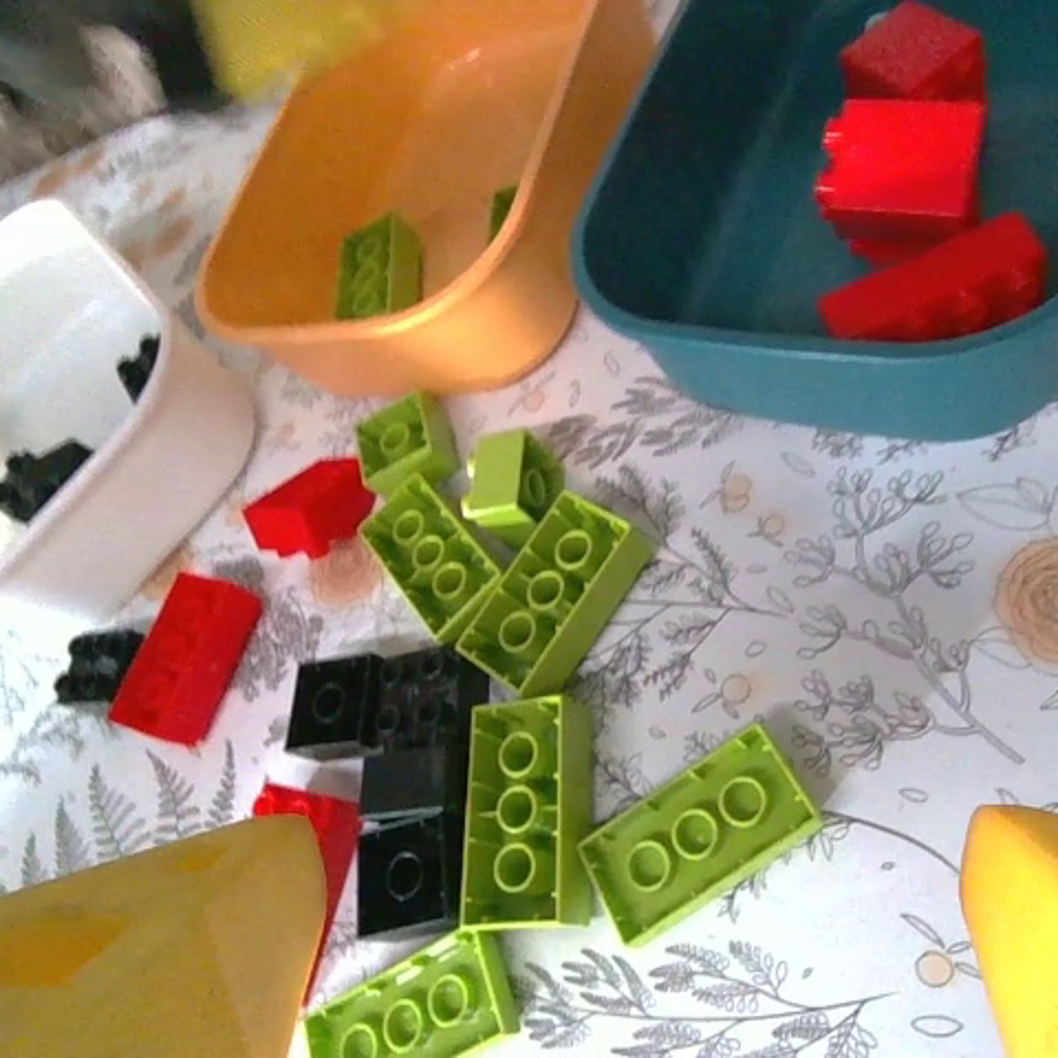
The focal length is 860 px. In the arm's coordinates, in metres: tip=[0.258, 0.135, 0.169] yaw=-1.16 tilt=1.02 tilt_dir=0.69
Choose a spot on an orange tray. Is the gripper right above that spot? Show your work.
Orange tray: at (472, 133)
Where the gripper would land: (889, 943)
Gap right in the picture ≈ -0.145 m
Gap up in the picture ≈ 0.377 m
Picture right, in the arm's axes = (cos(yaw), sin(yaw)) = (cos(-1.16), sin(-1.16)) = (0.399, -0.917)
Picture up, in the arm's axes = (-sin(yaw), cos(yaw)) = (0.917, 0.399)
Move = gap right × picture right + gap up × picture up = -0.145 × (0.399, -0.917) + 0.377 × (0.917, 0.399) = (0.288, 0.283) m
Goal = tip + move = (0.258, 0.135) + (0.288, 0.283) = (0.546, 0.418) m
Distance to move = √(0.288² + 0.283²) = 0.404 m
Lined up (within 0.02 m)? 0.404 ≥ 0.02, so no
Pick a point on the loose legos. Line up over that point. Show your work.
Loose legos: at (549, 585)
Where the gripper would land: (889, 943)
Gap right in the picture ≈ -0.089 m
Gap up in the picture ≈ 0.110 m
Picture right, in the arm's axes = (cos(yaw), sin(yaw)) = (cos(-1.16), sin(-1.16)) = (0.399, -0.917)
Picture up, in the arm's axes = (-sin(yaw), cos(yaw)) = (0.917, 0.399)
Move = gap right × picture right + gap up × picture up = -0.089 × (0.399, -0.917) + 0.110 × (0.917, 0.399) = (0.065, 0.126) m
Goal = tip + move = (0.258, 0.135) + (0.065, 0.126) = (0.323, 0.261) m
Distance to move = √(0.065² + 0.126²) = 0.142 m
Lined up before the move (within 0.02 m)? 0.142 ≥ 0.02, so no
